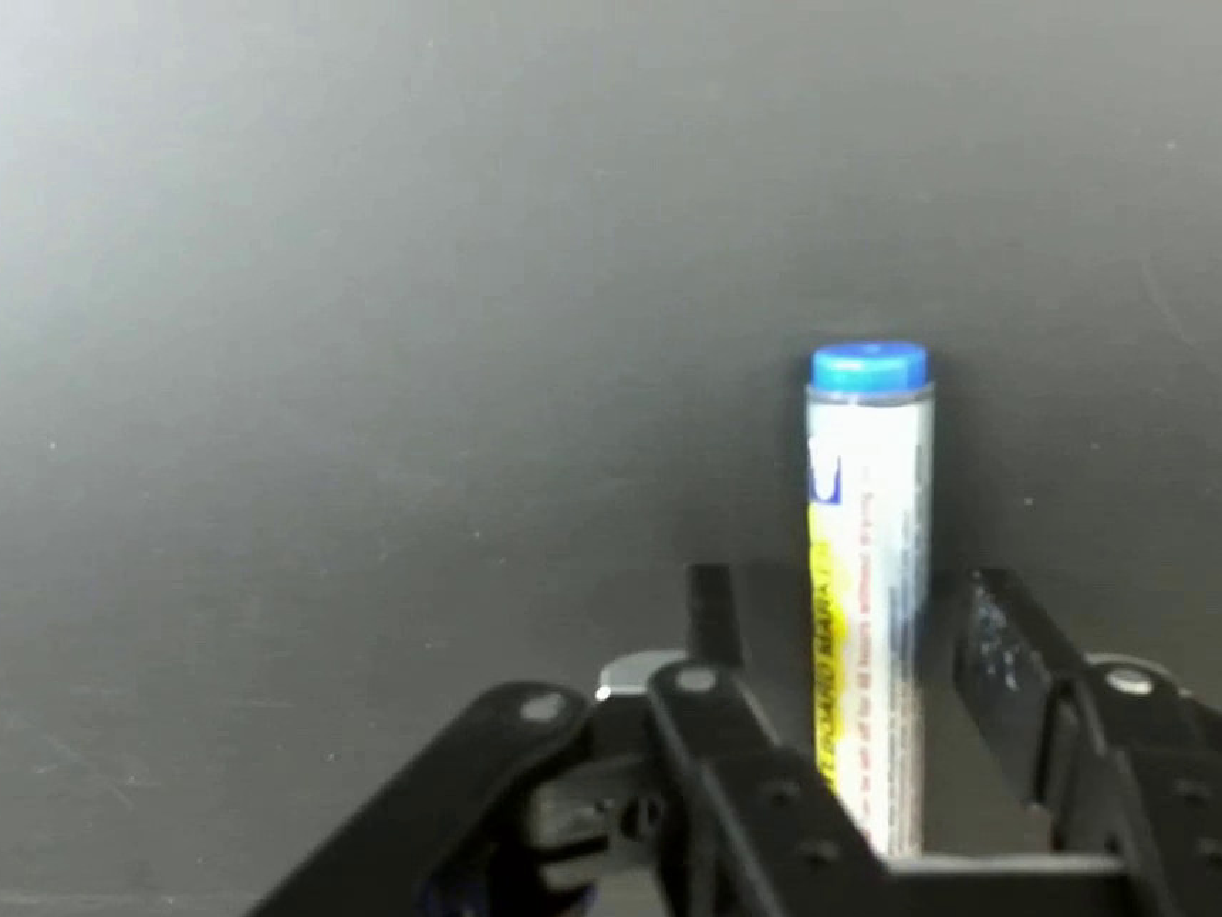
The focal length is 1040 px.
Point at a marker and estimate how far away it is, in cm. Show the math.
Pixel: (870, 499)
Opposite edges: (812, 599), (924, 599)
Apparent size = 924 - 812 = 112 px
Real size ≈ 1.8 cm
Distance from the camera = focal length * real size / apparent size = 1040 * 1.8 / 112 = 16.7 cm
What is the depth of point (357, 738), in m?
0.193
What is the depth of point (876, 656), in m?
0.169
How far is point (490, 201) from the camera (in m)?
0.163
